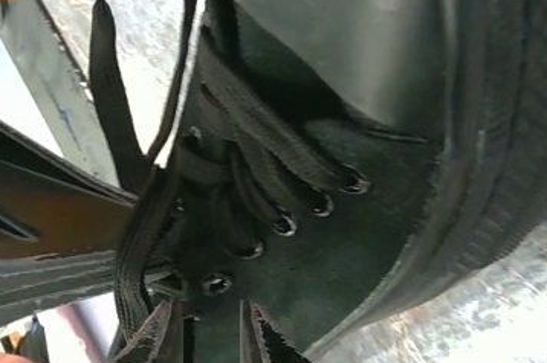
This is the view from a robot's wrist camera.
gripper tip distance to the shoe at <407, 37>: 3.3 inches
